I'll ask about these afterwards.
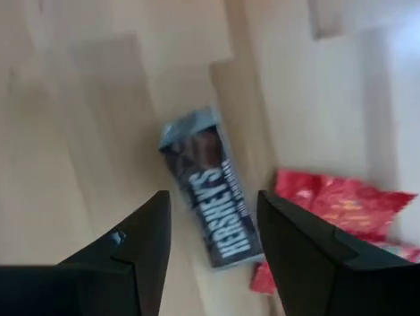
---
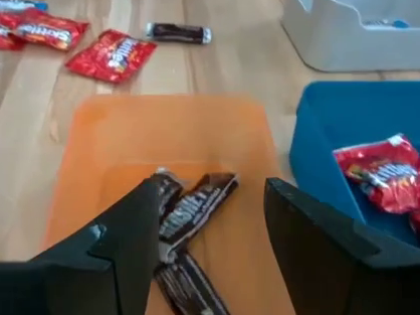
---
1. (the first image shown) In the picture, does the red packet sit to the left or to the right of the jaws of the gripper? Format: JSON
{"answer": "right"}
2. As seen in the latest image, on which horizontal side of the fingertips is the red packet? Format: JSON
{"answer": "left"}
